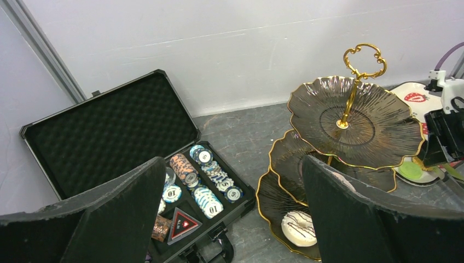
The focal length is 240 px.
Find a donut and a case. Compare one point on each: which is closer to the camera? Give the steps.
Donut: pixel (297, 221), depth ≈ 43.3 cm
Case: pixel (131, 125), depth ≈ 57.2 cm
Compare the depths: 43.3 < 57.2
Closer to the camera: donut
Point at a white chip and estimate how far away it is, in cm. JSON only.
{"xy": [173, 191], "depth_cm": 49.6}
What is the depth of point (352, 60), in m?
0.716
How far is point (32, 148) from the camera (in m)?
0.482
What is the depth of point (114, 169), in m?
0.545
